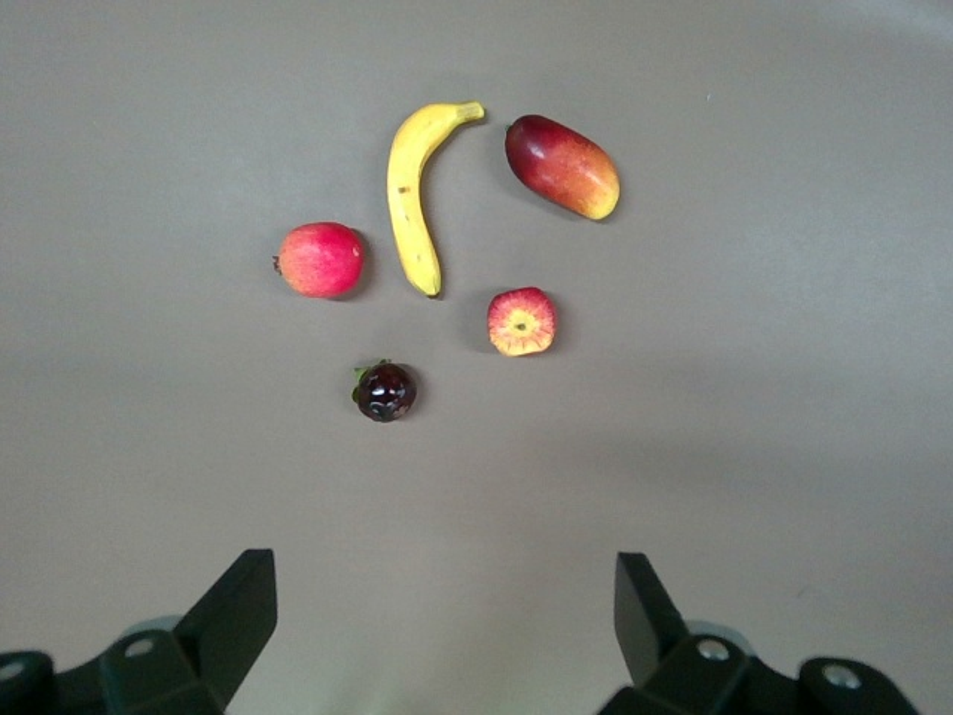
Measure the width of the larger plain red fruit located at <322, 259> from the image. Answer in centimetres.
8.1 centimetres
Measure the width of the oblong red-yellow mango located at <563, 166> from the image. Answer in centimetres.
6.3 centimetres
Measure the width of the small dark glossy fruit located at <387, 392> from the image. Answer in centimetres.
5.8 centimetres
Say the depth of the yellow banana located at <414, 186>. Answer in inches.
21.8 inches
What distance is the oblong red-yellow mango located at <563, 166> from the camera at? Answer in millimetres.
521 millimetres
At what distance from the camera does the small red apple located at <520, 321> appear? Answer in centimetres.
54.0 centimetres
